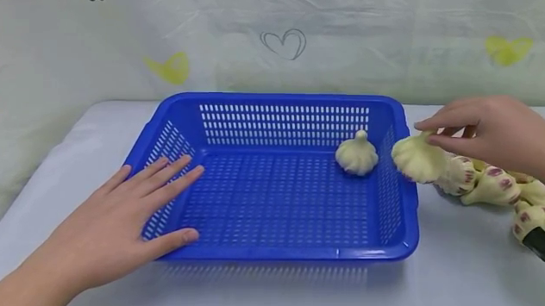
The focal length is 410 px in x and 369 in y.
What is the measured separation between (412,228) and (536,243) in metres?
0.124

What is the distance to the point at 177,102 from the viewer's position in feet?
2.046

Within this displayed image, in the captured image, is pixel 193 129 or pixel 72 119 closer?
pixel 193 129

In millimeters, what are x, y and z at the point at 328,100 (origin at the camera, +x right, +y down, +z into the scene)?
(82, -86, 597)

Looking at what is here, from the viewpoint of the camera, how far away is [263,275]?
1.765ft

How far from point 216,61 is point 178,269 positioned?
1.239 ft

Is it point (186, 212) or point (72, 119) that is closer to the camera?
point (186, 212)

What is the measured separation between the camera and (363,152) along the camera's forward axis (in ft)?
1.873

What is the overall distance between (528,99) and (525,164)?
434mm

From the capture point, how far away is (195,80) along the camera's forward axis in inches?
28.38

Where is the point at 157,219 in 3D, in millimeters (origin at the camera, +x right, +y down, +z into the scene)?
(-141, 90, 582)

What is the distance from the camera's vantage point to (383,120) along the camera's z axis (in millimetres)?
576

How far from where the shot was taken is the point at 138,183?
50.2 centimetres

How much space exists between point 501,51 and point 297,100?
365 millimetres

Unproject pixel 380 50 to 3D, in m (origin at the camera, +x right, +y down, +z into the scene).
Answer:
(0.187, -0.197, 0.676)

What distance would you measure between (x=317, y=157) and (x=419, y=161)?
23.2cm

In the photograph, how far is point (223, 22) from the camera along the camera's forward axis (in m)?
0.680

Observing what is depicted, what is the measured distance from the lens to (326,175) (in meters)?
0.616

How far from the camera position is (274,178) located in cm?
62.9

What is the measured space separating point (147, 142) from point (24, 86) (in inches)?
9.18
